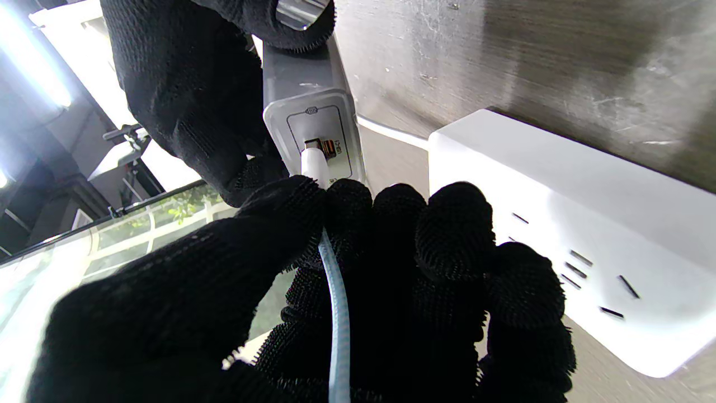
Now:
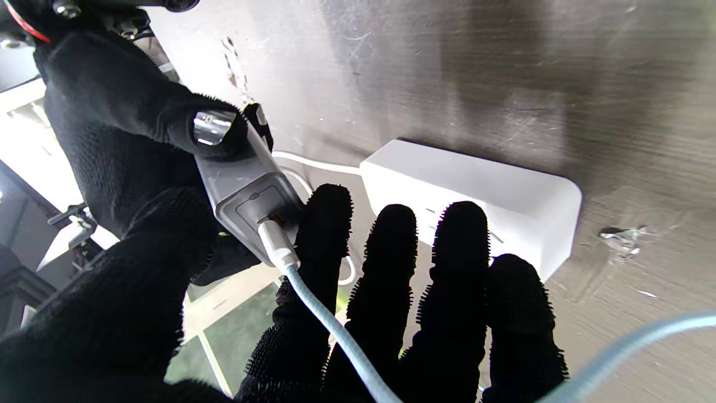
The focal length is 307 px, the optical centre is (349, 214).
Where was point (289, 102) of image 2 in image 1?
[352, 44]
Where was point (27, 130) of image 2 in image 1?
[97, 43]
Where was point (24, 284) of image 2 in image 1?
[79, 189]
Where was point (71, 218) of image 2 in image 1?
[125, 137]
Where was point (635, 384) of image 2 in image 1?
out of view
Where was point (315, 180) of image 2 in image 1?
[362, 143]
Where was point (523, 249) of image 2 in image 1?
[668, 313]
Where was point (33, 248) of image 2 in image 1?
[89, 158]
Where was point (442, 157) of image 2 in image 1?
[554, 144]
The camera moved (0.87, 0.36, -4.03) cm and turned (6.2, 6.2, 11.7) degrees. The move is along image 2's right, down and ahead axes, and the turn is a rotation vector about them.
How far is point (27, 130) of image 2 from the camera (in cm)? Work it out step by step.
In image 1: (97, 43)
Lens distortion: too large to triangulate
Estimated depth ≈ 237.1 cm
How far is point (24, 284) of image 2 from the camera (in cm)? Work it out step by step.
In image 1: (79, 189)
Lens distortion: too large to triangulate
Estimated depth ≈ 229.5 cm
